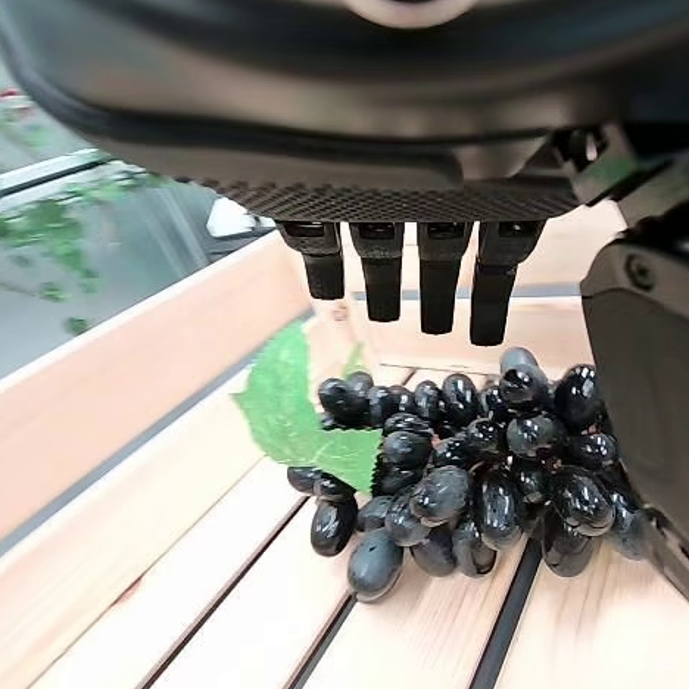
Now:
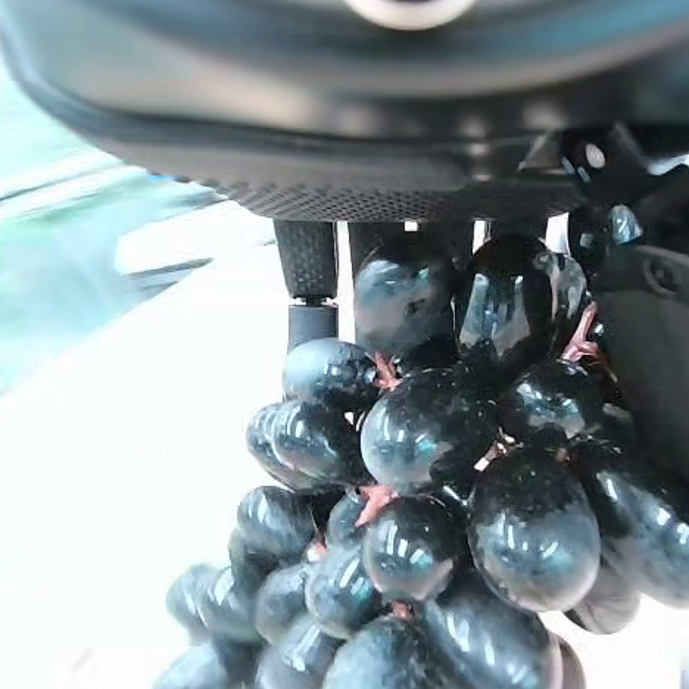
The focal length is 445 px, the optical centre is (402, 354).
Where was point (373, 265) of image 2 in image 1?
moved
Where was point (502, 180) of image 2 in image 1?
on the gripper
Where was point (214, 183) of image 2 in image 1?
on the gripper
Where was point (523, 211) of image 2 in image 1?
on the gripper
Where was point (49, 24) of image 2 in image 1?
on the gripper
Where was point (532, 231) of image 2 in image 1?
on the gripper
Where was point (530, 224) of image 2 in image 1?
on the gripper
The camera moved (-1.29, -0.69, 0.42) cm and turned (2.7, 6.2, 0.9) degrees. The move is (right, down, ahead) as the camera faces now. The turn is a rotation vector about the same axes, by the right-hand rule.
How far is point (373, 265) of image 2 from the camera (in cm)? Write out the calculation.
Same point in image 1: it moved, so can't triangulate
Estimated depth ≈ 9.9 cm
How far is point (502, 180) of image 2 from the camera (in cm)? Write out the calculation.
Same point in image 1: it moves with the camera, so can't triangulate
Estimated depth ≈ 6.8 cm
